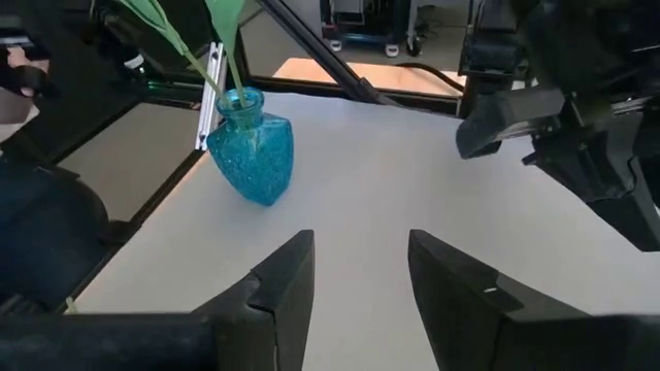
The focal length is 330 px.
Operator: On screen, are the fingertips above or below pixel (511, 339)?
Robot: above
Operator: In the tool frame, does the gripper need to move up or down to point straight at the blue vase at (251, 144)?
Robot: down
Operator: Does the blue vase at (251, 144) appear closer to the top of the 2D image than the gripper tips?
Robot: yes
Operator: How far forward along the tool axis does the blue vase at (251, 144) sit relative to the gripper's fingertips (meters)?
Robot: 0.224
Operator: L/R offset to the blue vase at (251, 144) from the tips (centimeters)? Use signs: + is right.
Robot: -9.0
